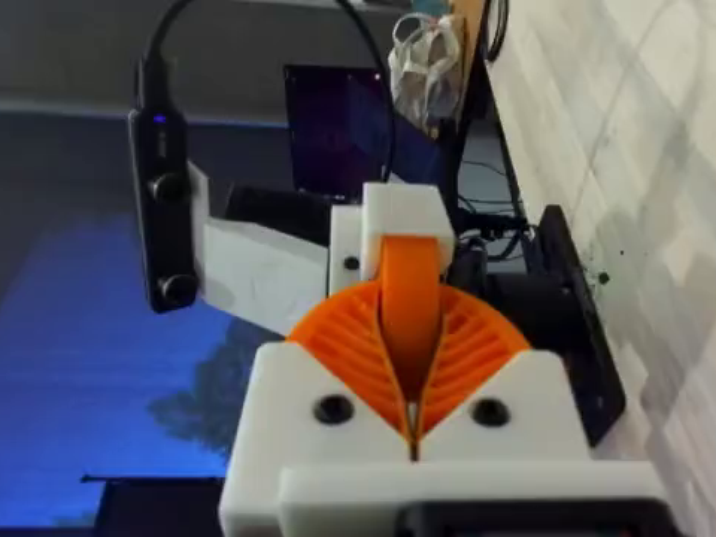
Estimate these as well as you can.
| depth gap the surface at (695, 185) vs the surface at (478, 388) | 0.4 feet |
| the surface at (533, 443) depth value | 0.4 feet |
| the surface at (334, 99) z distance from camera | 5.8 feet |
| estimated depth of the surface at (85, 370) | 8.1 feet |
